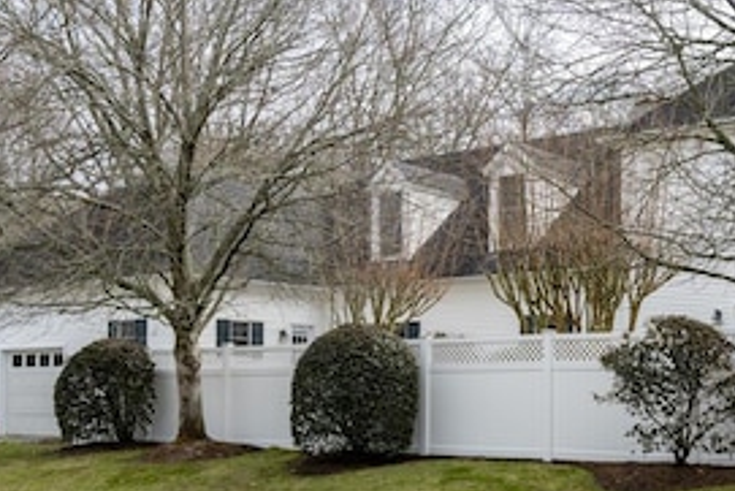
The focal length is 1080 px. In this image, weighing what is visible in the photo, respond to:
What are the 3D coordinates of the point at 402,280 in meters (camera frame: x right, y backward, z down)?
(0.68, -20.11, 0.66)

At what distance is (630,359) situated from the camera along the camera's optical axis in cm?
1237

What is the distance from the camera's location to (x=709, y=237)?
387 inches

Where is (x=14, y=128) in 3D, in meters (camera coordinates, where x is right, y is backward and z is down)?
(-4.98, -16.66, -1.64)

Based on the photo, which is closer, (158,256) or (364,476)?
(364,476)

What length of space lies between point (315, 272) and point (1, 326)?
6.93 metres

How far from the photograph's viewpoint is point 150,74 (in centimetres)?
1632

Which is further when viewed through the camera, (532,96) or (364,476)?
(364,476)

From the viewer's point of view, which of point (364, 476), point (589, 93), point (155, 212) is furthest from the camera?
point (155, 212)

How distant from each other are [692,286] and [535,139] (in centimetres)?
541

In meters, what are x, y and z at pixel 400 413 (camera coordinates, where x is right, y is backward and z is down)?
(0.46, -14.95, 2.32)

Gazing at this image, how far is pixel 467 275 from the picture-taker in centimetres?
2145

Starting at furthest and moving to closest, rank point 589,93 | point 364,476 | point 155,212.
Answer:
1. point 155,212
2. point 364,476
3. point 589,93

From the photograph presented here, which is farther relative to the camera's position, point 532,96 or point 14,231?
point 14,231

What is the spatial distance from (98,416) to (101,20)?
663cm

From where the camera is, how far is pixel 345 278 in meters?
19.8

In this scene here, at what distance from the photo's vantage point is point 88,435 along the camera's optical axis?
1893 cm

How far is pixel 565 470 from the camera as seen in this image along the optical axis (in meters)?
13.2

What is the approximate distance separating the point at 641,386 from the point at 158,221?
8.08 m

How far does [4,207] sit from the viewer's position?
16.9m

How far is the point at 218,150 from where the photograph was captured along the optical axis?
16.7 meters

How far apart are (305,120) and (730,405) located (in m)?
7.52

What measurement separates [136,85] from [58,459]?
20.9ft
